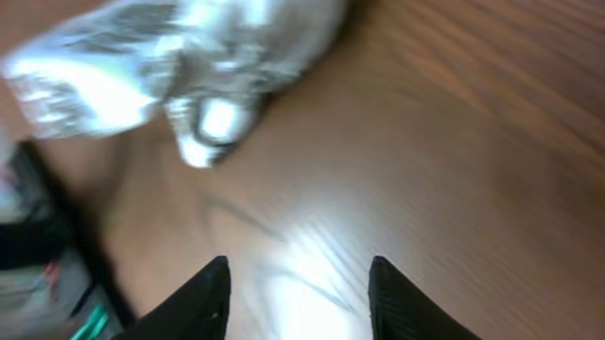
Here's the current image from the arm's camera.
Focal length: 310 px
Query: How far ahead along the tool axis is the thin fabric at (194,57) from the TCP?
Result: 6.1 inches
Query: How far left or right of the fingertips is the thin fabric at (194,57)?
Result: Left: 2.9 inches
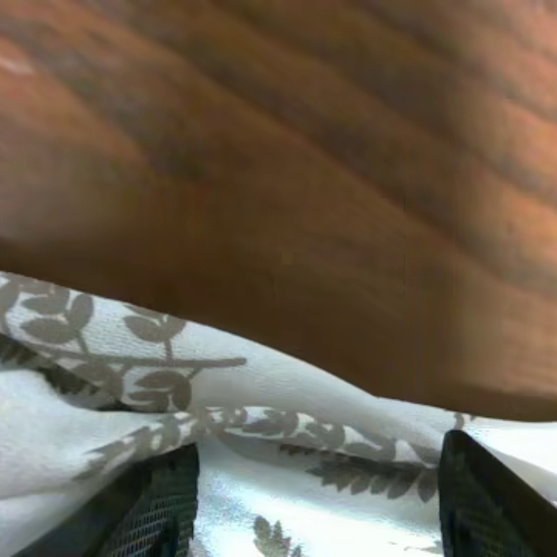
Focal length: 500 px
Query: How far left or right of the fingertips is the thin fabric at (3,384)?
Result: Left: 2.0 inches
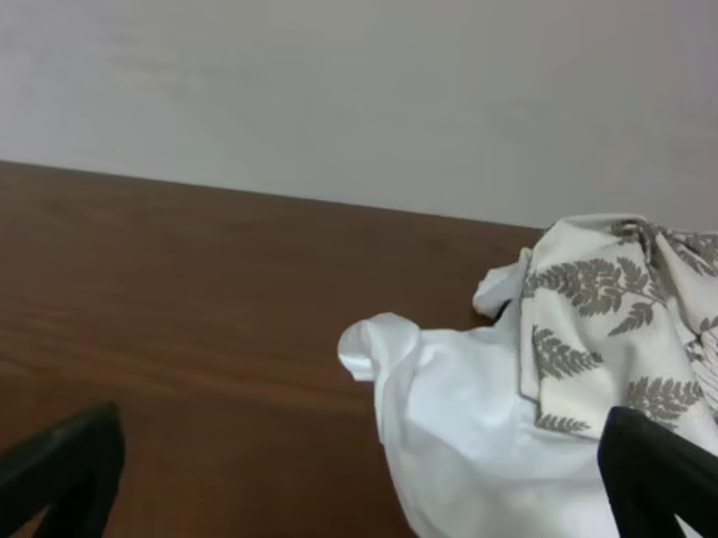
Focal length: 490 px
Query: How far left or right of the fingertips is the thin fabric at (666,322)?
Result: Right: 6.7 inches
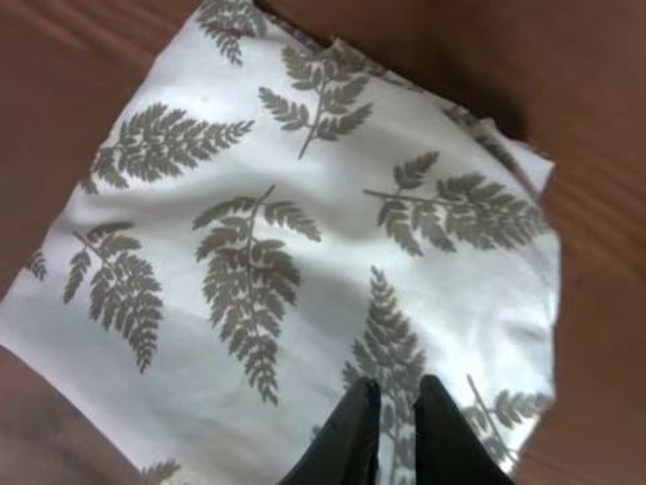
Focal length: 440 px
Query: How far left or right of the fingertips is the leafy fabric at (124,284)?
Result: Left: 4.6 inches
